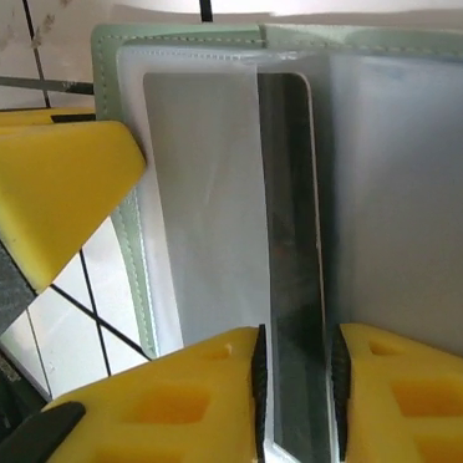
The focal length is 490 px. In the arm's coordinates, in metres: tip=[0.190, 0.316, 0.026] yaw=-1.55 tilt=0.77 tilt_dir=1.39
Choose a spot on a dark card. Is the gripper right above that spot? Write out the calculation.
Dark card: at (290, 239)
Where the gripper would land: (320, 336)
Offset right in the picture ≈ -0.008 m
Offset up in the picture ≈ 0.018 m
Picture right, in the arm's axes = (cos(yaw), sin(yaw)) = (cos(-1.55), sin(-1.55)) = (0.021, -1.000)
Picture up, in the arm's axes = (-sin(yaw), cos(yaw)) = (1.000, 0.021)
Move = offset right · picture right + offset up · picture up = -0.008 · (0.021, -1.000) + 0.018 · (1.000, 0.021) = (0.018, 0.008) m
Goal = tip + move = (0.190, 0.316) + (0.018, 0.008) = (0.208, 0.324) m
Distance to move = √(0.018² + 0.008²) = 0.01970 m
Lined up (within 0.02 m)? 0.01970 < 0.02, so yes
